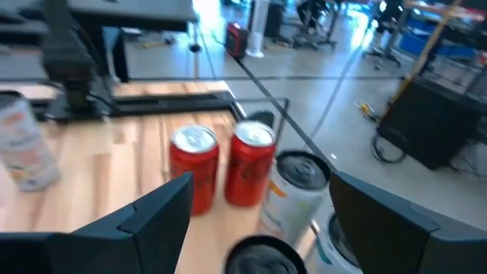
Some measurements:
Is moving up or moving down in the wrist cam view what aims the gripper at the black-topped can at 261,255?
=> down
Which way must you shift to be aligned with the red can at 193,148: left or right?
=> left
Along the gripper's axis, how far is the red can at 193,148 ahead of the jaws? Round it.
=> 17 cm
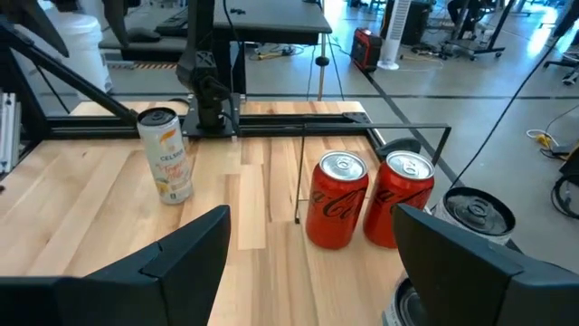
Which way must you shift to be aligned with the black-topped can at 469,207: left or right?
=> right
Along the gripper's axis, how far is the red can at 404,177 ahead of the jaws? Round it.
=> 20 cm
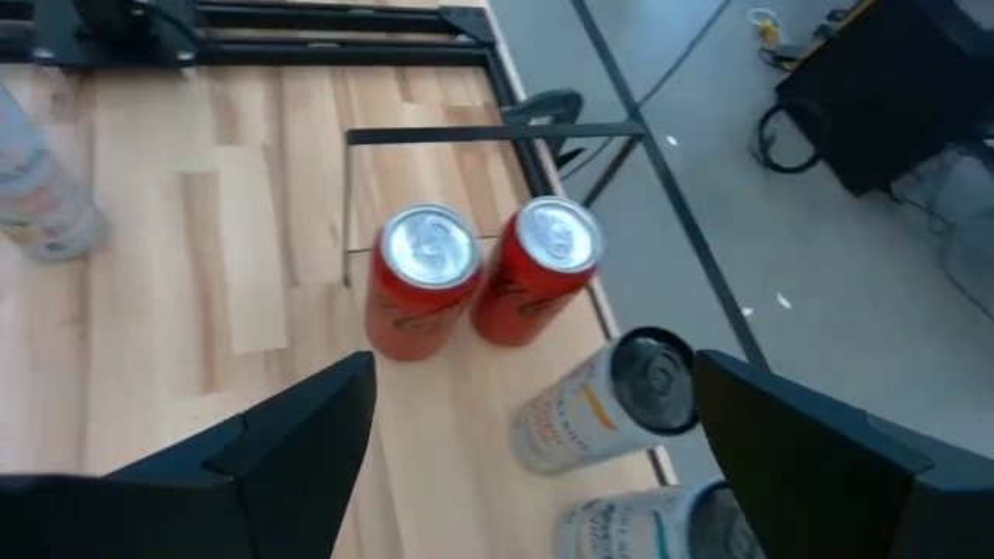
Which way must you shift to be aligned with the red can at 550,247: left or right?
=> right
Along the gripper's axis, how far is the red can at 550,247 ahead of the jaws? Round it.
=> 19 cm
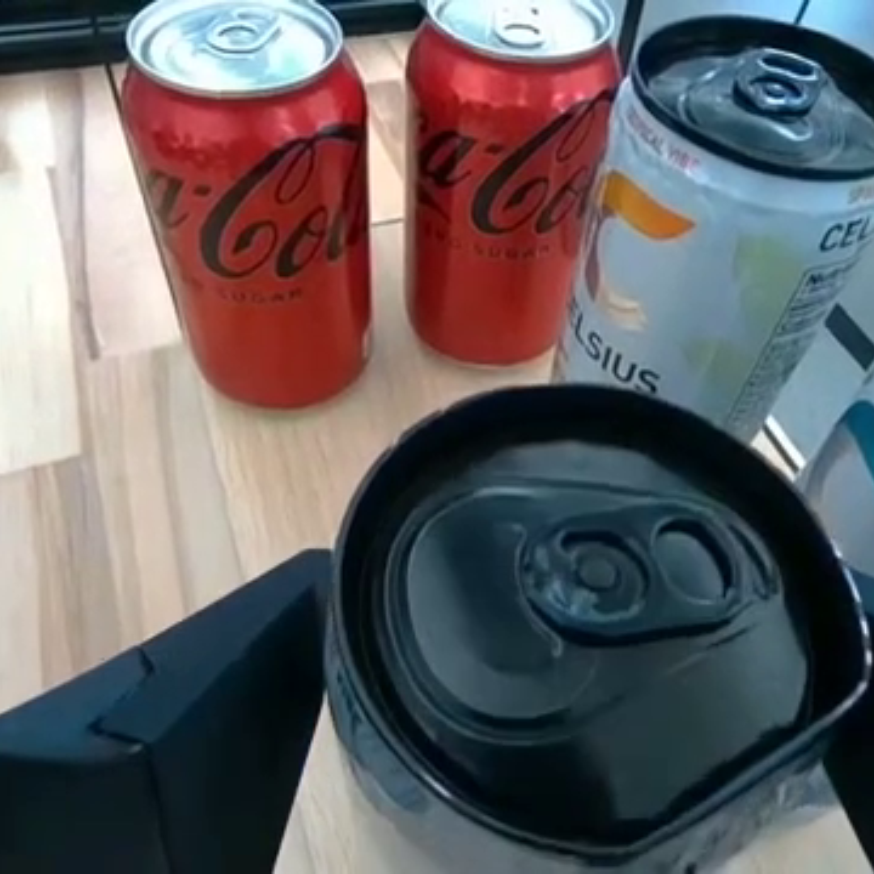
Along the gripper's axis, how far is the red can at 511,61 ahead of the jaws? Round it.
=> 14 cm
